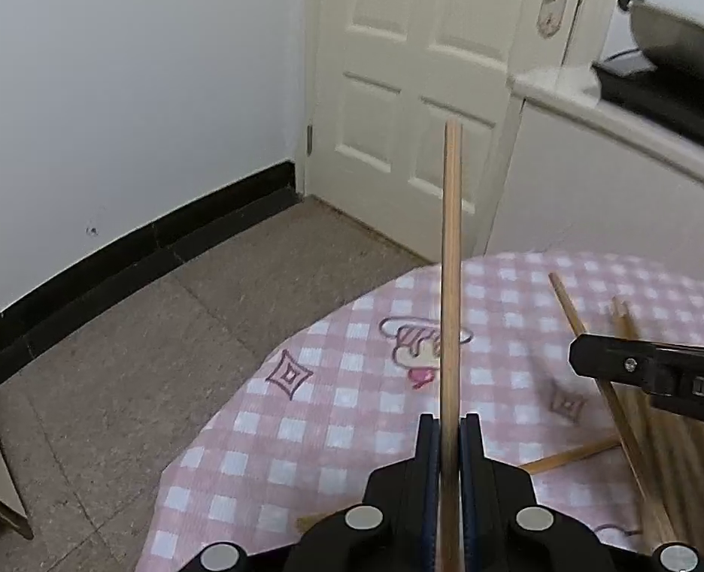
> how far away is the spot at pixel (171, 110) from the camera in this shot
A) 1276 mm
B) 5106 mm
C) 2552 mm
A
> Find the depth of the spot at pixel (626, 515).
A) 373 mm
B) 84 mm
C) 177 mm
C
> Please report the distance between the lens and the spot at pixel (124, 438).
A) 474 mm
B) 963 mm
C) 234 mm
B
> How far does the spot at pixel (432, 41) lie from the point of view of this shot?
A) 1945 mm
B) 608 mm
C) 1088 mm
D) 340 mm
C
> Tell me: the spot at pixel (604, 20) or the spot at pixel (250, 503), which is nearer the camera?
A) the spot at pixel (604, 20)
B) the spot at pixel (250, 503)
B
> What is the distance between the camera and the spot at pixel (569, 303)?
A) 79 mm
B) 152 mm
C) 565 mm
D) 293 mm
D
